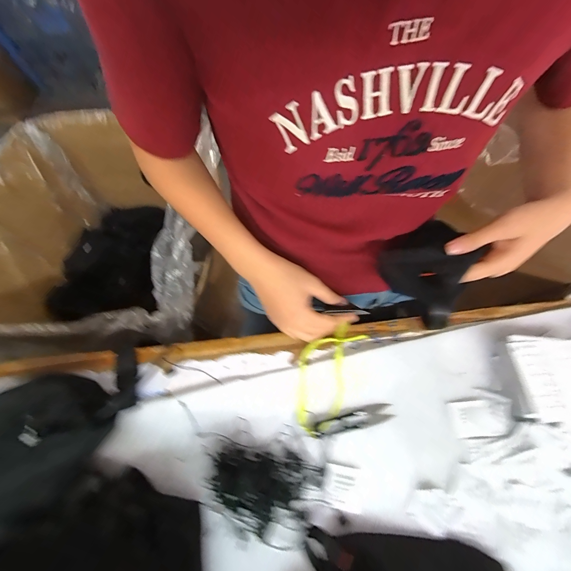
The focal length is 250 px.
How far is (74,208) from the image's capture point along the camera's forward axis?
2.767 feet

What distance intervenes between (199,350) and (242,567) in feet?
0.782

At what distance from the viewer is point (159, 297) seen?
0.535 m

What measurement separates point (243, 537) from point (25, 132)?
1049 millimetres

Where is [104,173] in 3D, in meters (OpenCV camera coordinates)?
(-0.629, -0.388, 0.873)

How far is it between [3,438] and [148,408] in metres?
0.125

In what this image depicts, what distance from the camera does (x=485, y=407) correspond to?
1.046 ft

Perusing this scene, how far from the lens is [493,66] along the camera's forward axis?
170 mm

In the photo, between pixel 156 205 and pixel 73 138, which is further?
pixel 156 205

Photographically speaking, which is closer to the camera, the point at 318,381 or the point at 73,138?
the point at 318,381

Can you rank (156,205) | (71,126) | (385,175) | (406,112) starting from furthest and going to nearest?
(156,205) → (71,126) → (385,175) → (406,112)

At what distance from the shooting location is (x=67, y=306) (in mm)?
786

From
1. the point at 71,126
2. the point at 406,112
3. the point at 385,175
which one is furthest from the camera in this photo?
the point at 71,126

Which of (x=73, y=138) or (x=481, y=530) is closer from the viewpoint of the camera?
(x=481, y=530)

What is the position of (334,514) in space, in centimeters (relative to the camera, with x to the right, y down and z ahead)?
(5.6, 26.1, 28.7)

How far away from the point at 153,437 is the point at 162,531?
8.9 cm

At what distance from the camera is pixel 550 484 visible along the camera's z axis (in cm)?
28.7

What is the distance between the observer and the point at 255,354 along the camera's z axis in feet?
1.133

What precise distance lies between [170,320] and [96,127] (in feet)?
2.222

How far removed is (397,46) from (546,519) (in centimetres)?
49.0

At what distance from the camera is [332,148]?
0.658 ft

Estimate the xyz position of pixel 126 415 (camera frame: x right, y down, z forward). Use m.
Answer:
(-0.193, 0.158, 0.306)

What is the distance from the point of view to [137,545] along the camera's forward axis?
253mm
